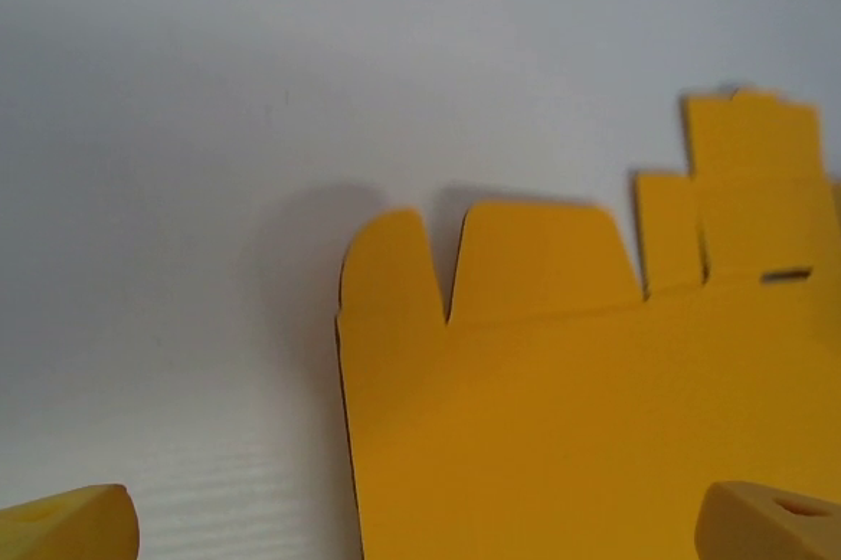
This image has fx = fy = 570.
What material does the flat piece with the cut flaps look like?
Thin cardboard or cardstock.
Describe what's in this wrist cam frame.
A flat orange-yellow die-cut piece with flaps and tabs along its top edge lies on a pale surface, with yellowish gripper fingertips at the two bottom corners.
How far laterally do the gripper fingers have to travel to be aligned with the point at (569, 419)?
0.054 metres to the right.
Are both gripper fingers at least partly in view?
Yes, one shows at each bottom corner.
